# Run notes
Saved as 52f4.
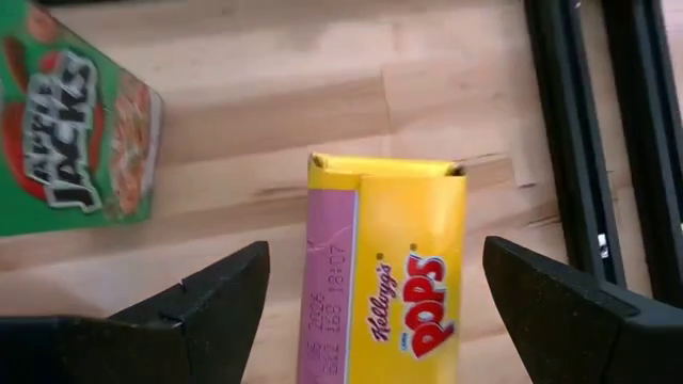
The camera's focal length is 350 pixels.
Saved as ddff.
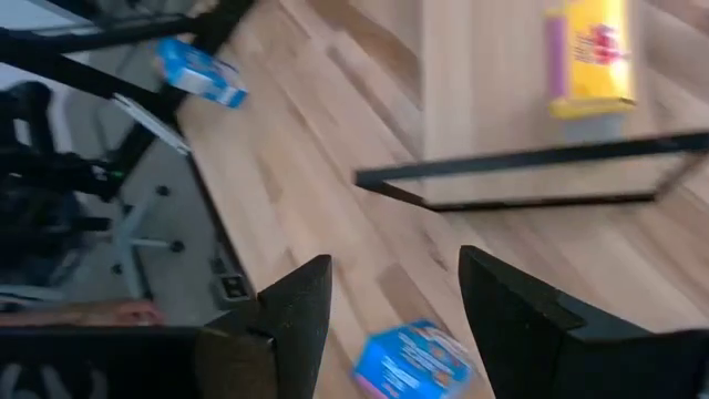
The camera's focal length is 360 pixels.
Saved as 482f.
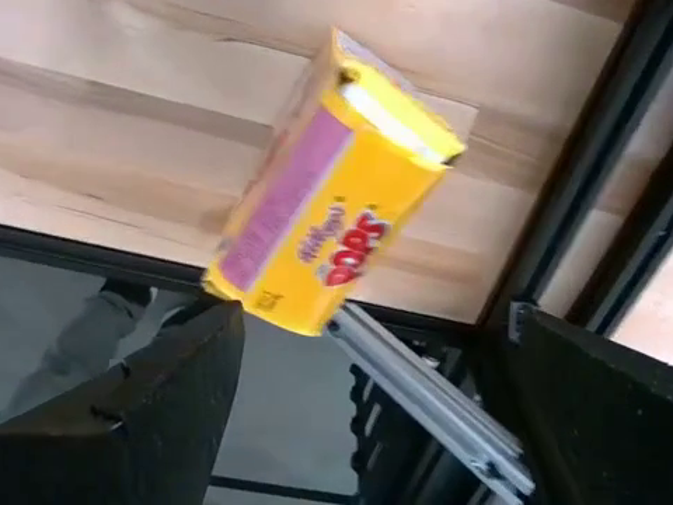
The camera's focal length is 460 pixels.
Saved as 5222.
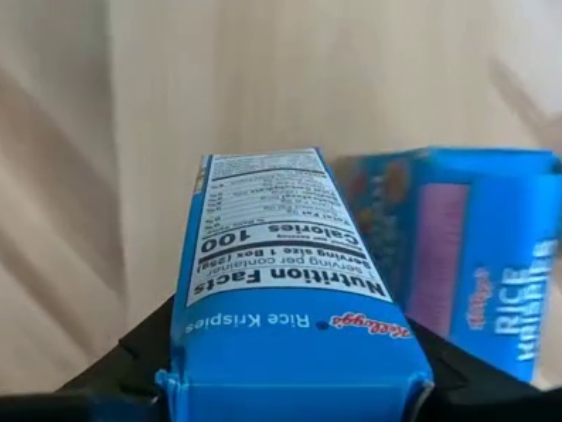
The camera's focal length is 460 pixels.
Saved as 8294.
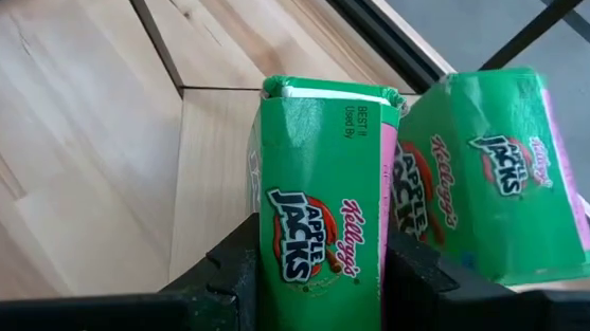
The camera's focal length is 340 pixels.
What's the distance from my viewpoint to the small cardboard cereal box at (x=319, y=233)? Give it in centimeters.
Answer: 7.4
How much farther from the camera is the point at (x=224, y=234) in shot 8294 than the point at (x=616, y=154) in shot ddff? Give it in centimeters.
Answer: 3.8
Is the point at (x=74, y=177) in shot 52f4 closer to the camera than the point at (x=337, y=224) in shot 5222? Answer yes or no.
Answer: no
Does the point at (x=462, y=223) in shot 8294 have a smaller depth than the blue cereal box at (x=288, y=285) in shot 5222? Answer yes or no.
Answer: no
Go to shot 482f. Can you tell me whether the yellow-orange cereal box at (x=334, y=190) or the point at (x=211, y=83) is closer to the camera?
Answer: yellow-orange cereal box at (x=334, y=190)
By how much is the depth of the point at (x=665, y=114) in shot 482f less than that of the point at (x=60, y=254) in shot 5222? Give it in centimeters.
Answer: 5.5
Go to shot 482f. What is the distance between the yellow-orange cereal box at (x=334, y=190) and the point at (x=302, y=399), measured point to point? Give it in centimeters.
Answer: 145.5
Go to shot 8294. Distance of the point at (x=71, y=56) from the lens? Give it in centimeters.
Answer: 29.7
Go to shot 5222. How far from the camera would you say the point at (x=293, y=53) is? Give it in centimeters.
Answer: 24.3
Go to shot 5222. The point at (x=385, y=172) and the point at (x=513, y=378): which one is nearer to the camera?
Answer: point at (x=513, y=378)
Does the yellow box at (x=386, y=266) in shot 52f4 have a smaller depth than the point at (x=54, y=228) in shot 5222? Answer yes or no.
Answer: yes
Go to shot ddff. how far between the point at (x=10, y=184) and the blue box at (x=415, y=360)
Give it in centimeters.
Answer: 71.9
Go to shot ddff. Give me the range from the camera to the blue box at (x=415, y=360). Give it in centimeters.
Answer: 30.2
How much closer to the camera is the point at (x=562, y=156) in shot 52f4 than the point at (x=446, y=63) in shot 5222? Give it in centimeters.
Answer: 3.5
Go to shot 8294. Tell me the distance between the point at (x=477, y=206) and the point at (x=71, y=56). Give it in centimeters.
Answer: 33.5
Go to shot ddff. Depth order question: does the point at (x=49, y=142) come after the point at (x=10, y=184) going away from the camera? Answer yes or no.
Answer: yes
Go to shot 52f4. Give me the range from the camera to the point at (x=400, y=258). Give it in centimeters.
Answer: 8.2
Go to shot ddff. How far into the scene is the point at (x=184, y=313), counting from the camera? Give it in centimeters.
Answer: 199.6
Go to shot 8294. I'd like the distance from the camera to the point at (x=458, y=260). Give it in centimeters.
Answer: 11.4
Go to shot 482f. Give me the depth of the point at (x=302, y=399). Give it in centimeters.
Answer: 147.8
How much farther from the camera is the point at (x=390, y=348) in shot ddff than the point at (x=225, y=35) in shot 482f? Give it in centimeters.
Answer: 9.3
